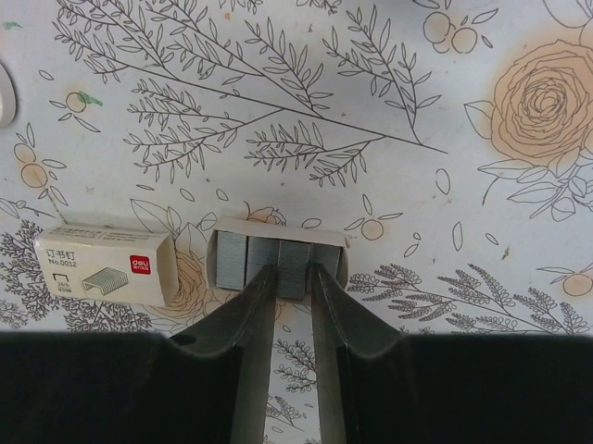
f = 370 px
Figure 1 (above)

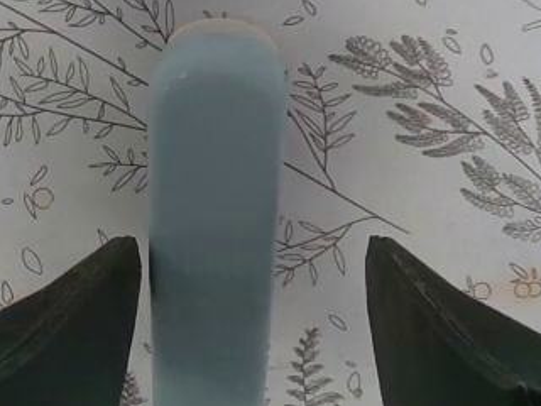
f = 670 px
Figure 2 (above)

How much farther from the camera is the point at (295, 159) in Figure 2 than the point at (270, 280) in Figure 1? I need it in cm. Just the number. 5.8
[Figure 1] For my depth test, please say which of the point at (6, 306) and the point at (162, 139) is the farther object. point at (6, 306)
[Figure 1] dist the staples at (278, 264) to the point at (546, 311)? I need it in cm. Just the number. 11.9
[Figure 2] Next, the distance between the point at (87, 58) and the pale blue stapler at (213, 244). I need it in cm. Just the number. 6.6
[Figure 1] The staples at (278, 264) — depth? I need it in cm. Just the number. 14.9
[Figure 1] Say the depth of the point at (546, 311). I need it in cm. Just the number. 15.7
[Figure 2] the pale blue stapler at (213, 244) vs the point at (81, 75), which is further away point at (81, 75)
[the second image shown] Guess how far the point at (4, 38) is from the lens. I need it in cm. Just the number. 17.0
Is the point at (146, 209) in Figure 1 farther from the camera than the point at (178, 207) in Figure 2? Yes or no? Yes
